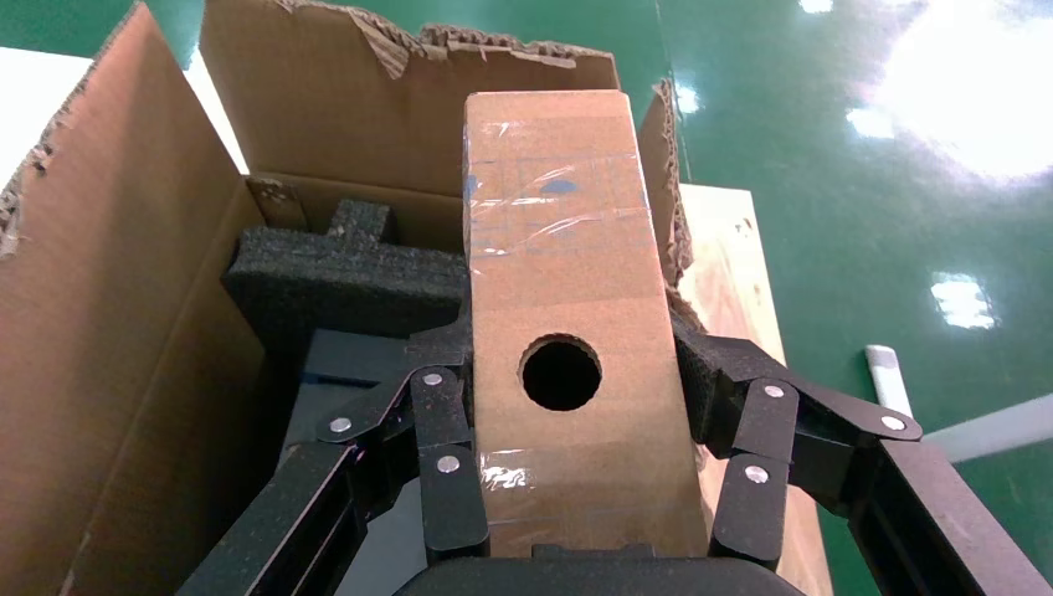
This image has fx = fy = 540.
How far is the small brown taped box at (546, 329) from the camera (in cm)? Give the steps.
Physical size: about 4.8 cm
Opposite edges: (474, 340), (668, 313)
Size in pixels = sqrt((668 - 474)^2 + (340 - 313)^2) = 196 px
Depth = focal length * physical size / size in pixels = 540 * 4.8 / 196 = 13.2 cm
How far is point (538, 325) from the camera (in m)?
0.131
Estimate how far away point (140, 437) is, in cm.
32.3
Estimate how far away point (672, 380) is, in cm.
12.8
